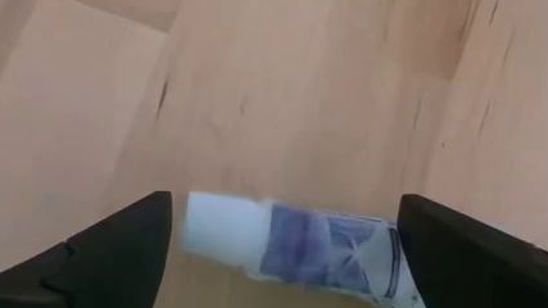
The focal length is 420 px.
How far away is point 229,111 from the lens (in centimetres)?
12.5

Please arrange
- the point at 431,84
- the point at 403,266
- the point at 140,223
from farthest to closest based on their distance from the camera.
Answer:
the point at 431,84, the point at 403,266, the point at 140,223

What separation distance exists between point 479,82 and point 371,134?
0.044 meters

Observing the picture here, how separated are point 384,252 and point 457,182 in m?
0.045

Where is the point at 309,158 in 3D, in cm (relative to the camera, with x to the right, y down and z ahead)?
(1.1, 0.1, 12.8)

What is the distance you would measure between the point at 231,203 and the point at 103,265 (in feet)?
0.135

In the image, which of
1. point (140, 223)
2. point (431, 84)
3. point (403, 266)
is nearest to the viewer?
point (140, 223)

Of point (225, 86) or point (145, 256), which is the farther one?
point (225, 86)

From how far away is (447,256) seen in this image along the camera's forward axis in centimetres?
8.7

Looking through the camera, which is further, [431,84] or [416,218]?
[431,84]

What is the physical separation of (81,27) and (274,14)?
0.059 metres

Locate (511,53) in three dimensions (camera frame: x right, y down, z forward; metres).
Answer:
(0.082, -0.035, 0.147)

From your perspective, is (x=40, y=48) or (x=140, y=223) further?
(x=40, y=48)

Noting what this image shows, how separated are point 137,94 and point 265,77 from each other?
0.127ft

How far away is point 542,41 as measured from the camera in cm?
15.0

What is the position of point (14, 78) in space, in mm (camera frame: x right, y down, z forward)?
(-74, -21, 114)

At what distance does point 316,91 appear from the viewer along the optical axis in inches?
5.16

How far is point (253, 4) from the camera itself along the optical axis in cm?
13.0

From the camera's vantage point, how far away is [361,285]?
0.106m

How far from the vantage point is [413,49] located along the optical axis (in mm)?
139

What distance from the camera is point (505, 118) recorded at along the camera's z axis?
0.469ft

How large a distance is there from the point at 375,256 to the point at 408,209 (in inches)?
0.57

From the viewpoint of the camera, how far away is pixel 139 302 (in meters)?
0.084
